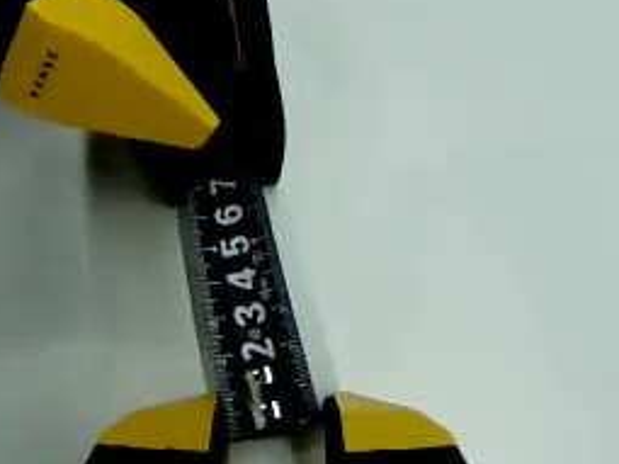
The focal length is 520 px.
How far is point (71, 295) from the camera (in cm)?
14.4
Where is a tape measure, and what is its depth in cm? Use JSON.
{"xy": [253, 355], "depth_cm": 12.1}
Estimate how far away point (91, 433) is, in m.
0.121
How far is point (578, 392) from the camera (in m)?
0.119
